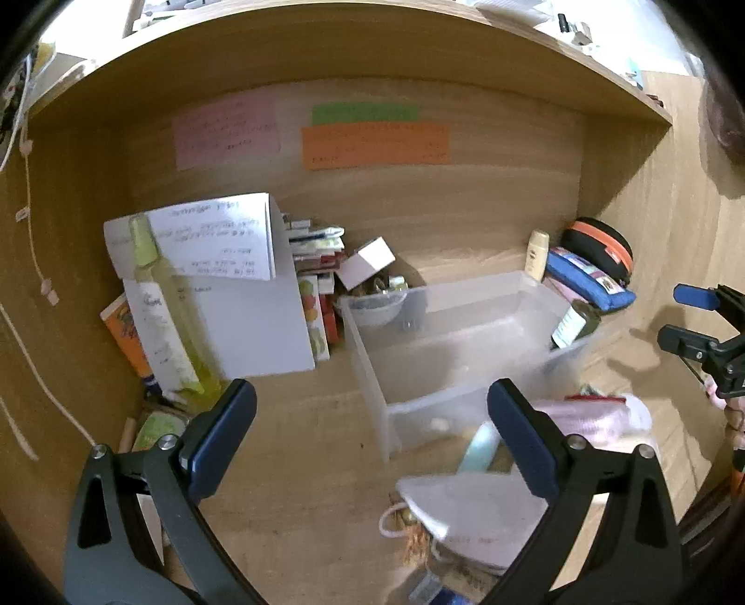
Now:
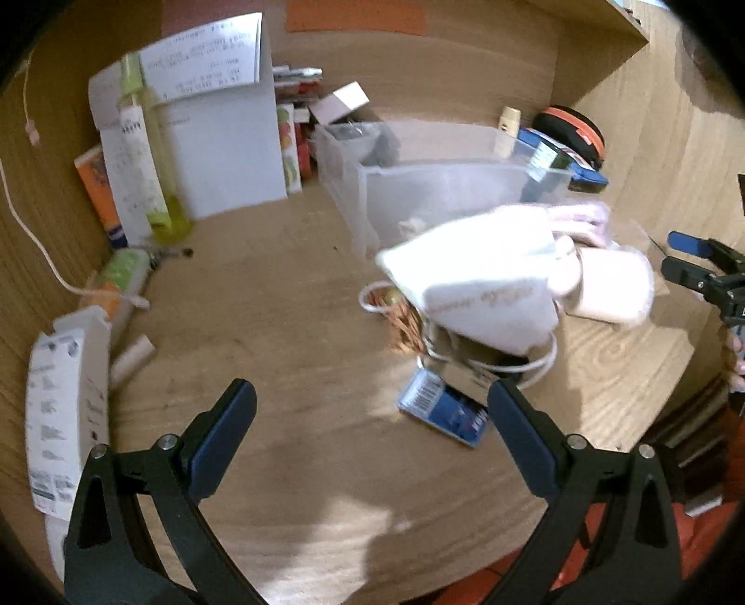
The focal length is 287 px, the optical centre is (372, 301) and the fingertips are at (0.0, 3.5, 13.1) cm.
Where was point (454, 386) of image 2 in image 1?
[451, 588]
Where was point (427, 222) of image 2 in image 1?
[449, 420]
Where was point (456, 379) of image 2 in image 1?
[453, 582]
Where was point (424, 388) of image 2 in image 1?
[427, 587]
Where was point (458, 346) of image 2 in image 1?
[459, 557]
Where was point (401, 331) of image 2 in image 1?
[413, 548]
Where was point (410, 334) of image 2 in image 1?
[421, 549]
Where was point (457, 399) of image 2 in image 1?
[453, 595]
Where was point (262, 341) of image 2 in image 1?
[296, 536]
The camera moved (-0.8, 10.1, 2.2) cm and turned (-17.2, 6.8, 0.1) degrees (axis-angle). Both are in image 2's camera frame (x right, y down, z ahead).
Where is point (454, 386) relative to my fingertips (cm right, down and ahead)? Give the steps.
In image 1: (451, 588)
Lens distortion: too large to triangulate
Depth: about 13.8 cm
Right of the camera: about 4.2 cm
Down from the camera: about 4.4 cm
Offset = (right, down, depth) - fingertips = (4.2, 4.4, 13.8) - (0.0, 3.5, 13.1) = (4.2, 0.9, 0.7) cm
Is that point where the fingertips would close? maybe
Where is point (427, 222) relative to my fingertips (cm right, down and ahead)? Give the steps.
In image 1: (449, 420)
Lens distortion: too large to triangulate
Depth: about 23.5 cm
Right of the camera: about 4.7 cm
Down from the camera: about -6.7 cm
Offset = (right, down, depth) - fingertips = (4.7, -6.7, 23.5) - (0.0, 3.5, 13.1) = (4.7, -10.2, 10.4) cm
Is that point where the fingertips would close? no
